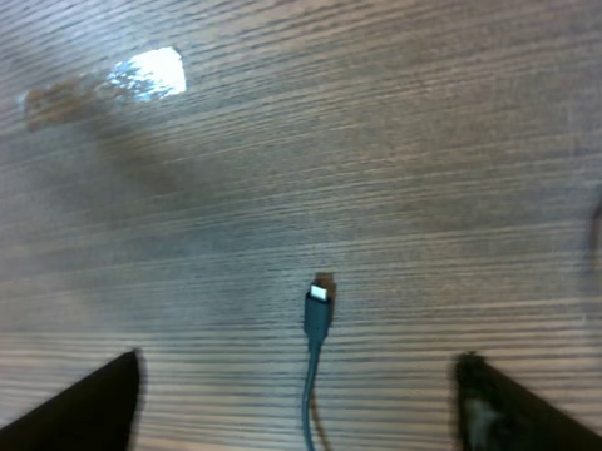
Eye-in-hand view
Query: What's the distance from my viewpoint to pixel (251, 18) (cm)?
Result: ~14.6 centimeters.
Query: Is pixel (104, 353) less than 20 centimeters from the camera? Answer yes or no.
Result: No.
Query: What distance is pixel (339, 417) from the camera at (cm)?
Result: ~22.6 centimeters.
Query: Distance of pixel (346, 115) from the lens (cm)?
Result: ~15.3 centimeters.
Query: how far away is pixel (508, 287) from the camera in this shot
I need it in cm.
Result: ~16.6 centimeters.
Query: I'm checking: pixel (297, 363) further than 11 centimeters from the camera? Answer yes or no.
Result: Yes.
